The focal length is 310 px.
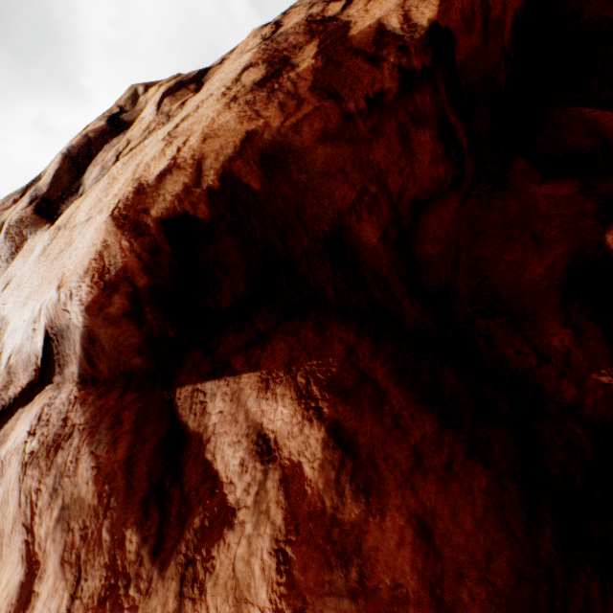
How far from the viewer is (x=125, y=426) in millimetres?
2820

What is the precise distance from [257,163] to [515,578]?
3.89m

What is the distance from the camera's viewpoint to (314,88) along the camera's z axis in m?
3.42

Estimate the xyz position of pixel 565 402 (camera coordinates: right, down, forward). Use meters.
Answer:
(2.12, 0.79, 2.51)

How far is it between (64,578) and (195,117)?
4693 millimetres

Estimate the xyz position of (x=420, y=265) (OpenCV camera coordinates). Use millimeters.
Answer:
(1216, -432, 3256)

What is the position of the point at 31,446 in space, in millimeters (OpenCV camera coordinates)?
(-2613, 1331, 2908)

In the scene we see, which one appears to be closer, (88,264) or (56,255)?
(88,264)

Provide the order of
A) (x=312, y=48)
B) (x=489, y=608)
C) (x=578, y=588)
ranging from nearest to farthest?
(x=489, y=608) < (x=578, y=588) < (x=312, y=48)

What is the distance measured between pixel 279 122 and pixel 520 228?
274cm

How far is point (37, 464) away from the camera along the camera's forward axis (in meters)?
2.76

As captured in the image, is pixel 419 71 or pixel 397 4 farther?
pixel 397 4

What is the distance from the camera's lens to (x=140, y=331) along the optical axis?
3.25 m

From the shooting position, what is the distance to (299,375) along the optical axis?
8.96 feet

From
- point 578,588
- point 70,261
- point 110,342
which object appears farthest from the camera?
point 70,261

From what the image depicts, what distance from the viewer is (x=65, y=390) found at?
3236 millimetres

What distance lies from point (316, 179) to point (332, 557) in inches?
130

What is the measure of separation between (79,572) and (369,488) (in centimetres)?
232

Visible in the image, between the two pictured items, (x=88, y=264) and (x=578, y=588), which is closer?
(x=578, y=588)

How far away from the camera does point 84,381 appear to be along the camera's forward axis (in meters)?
3.23

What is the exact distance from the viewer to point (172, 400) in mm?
2988

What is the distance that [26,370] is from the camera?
367 cm

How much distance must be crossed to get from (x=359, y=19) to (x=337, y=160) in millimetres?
2209
